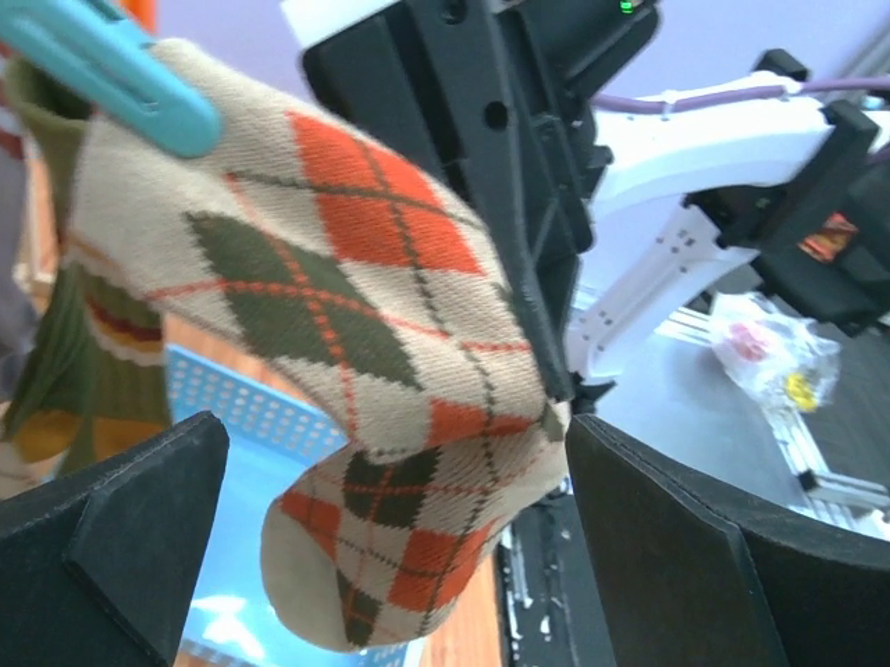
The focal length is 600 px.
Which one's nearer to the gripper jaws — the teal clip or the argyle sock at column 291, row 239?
the argyle sock
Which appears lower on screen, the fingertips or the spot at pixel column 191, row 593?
the spot at pixel column 191, row 593
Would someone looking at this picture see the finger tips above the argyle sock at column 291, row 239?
no
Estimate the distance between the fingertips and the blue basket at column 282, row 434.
43.6cm
